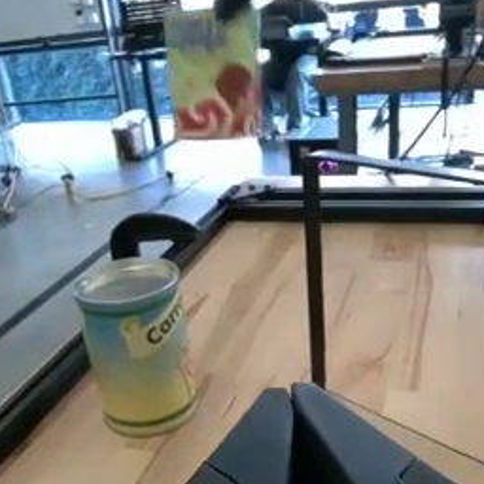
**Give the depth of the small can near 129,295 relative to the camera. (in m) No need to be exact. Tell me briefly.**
0.37m, roughly.

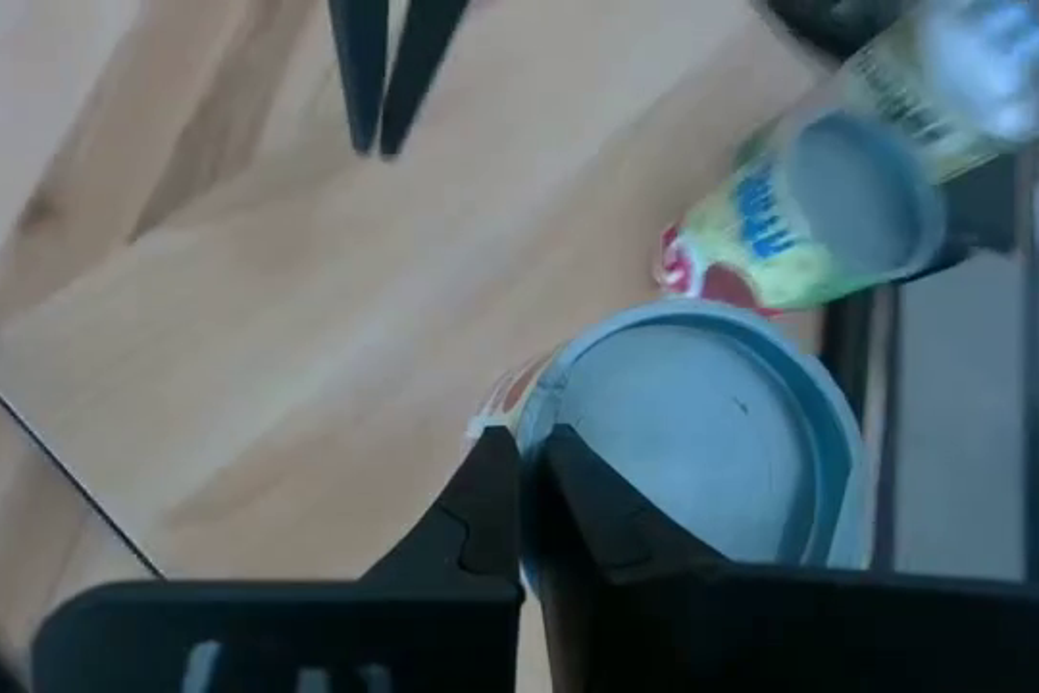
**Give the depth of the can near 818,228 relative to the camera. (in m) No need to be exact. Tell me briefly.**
0.20m, roughly.

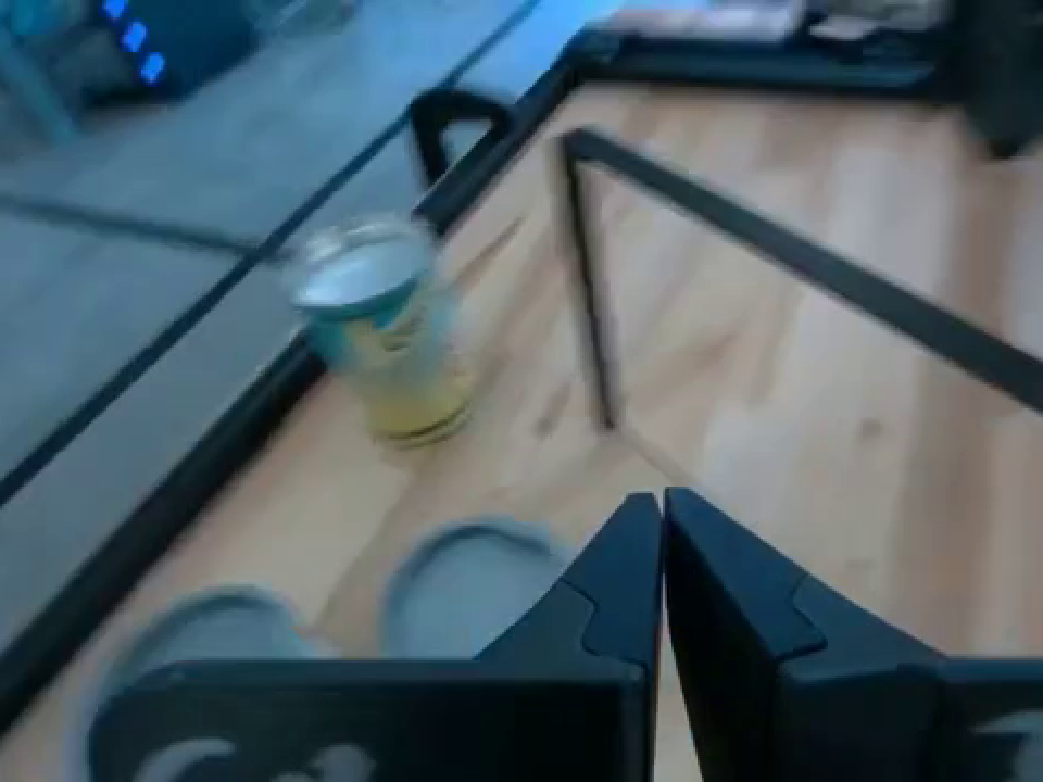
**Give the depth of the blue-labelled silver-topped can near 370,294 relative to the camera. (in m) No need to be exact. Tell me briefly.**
0.31m, roughly.

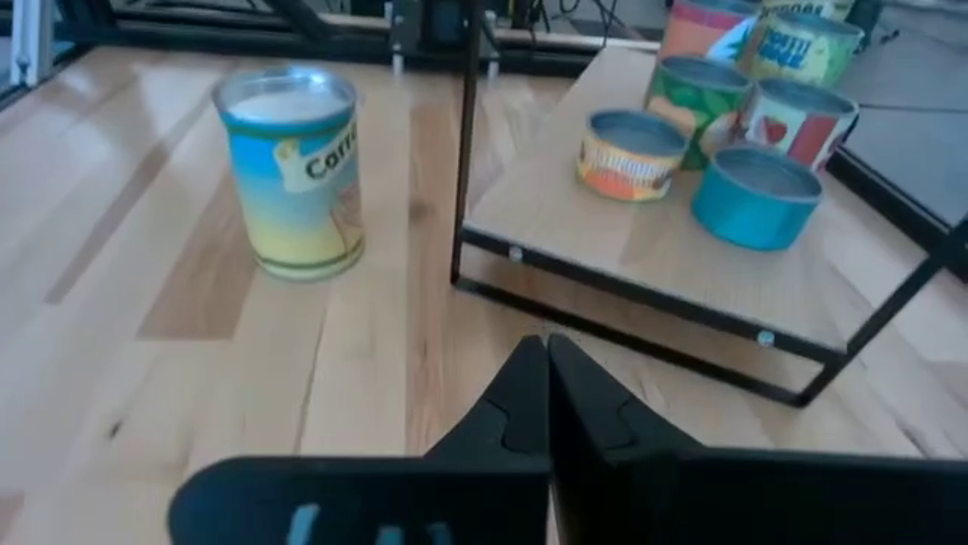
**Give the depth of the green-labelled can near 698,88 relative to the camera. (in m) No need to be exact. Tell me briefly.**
0.32m, roughly.

